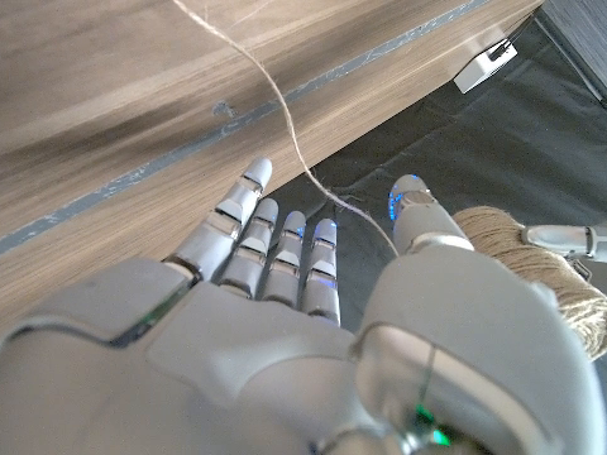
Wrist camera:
Prompt: Range to the surface at (290, 127)?
Response: Seen from the camera, the surface at (290, 127) lies at a depth of 33.4 cm.

Prompt: depth from camera for the surface at (33, 300)
Response: The range from the camera to the surface at (33, 300) is 28.4 cm.

Prompt: Okay, how far behind the surface at (278, 381) does the surface at (130, 214) sit?
Response: How much farther the surface at (130, 214) is than the surface at (278, 381) from the camera: 20.7 cm.

